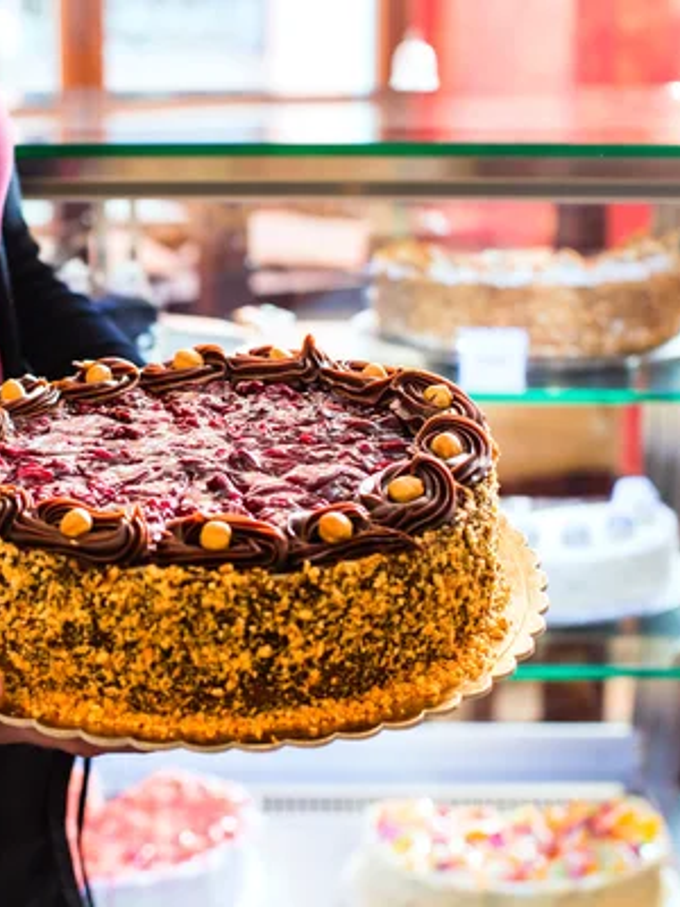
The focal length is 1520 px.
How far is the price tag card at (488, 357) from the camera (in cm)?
239.8
